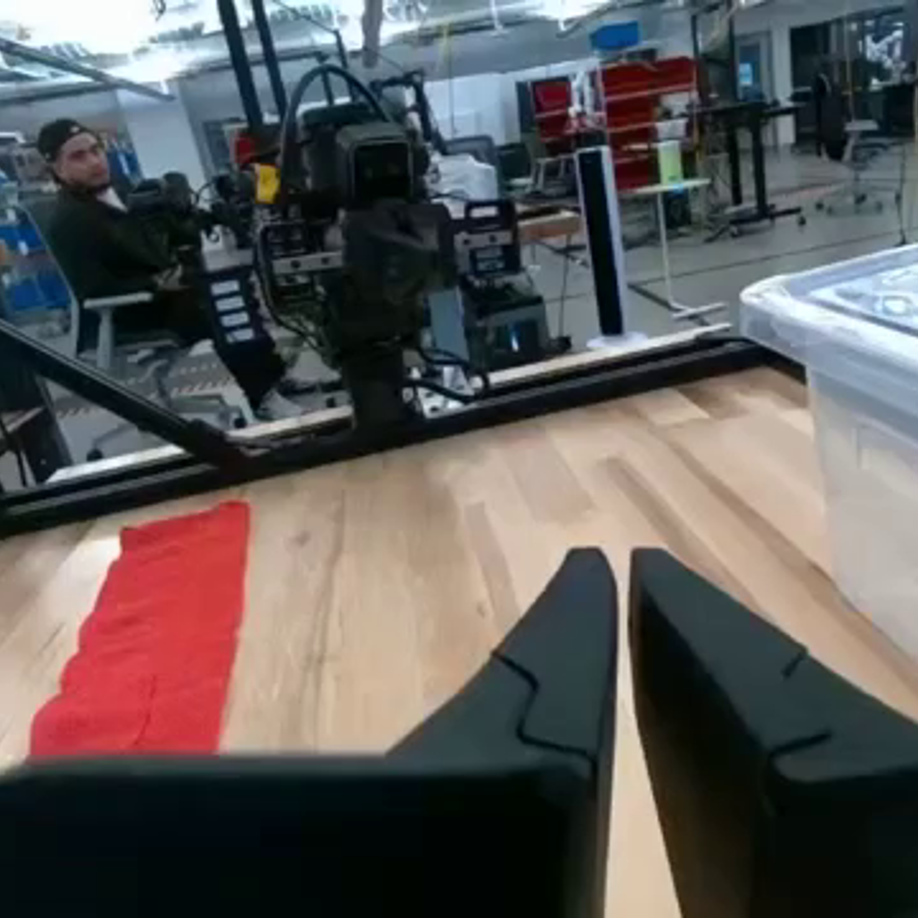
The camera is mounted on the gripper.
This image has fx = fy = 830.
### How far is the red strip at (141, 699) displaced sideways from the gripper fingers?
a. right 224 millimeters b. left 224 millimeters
b.

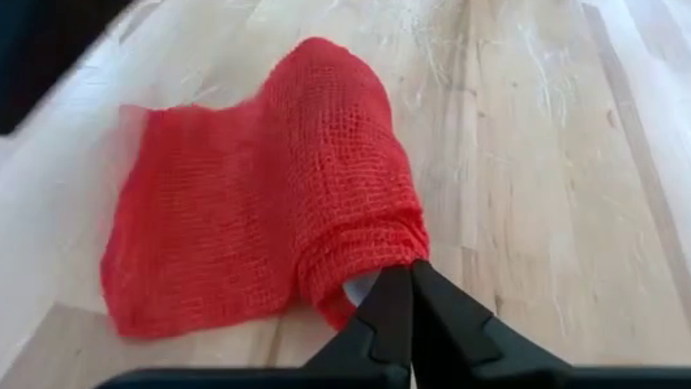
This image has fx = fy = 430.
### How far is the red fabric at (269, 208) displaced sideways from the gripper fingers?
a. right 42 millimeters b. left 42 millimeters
b.

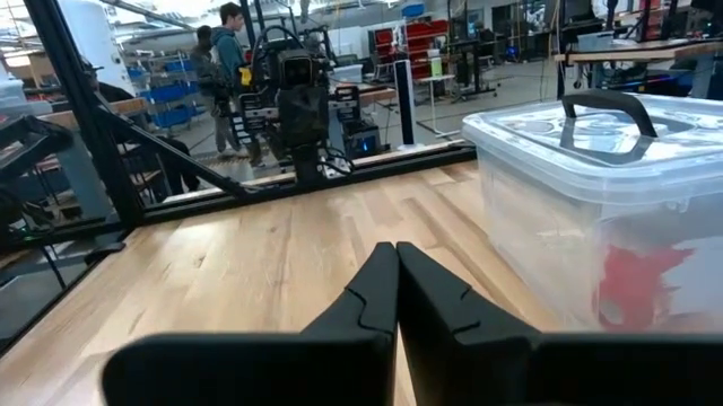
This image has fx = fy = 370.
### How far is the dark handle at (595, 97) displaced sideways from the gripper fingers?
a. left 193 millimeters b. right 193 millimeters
b.

